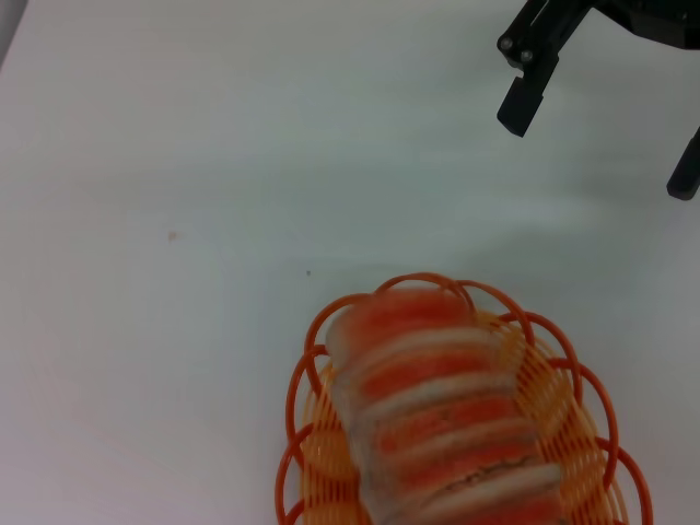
**Question:** the spot at (35, 143) vs the spot at (689, 277), which is further away
**Answer:** the spot at (35, 143)

**Question:** Depth-wise, which is further back, the spot at (62, 376) or the spot at (579, 395)?
**Answer:** the spot at (62, 376)

**Question:** Tell which is farther away: the spot at (109, 197) or the spot at (583, 242).
**Answer:** the spot at (109, 197)

**Question:** Compute the depth of the spot at (80, 277) in camera coordinates.
**Answer:** 0.348 meters

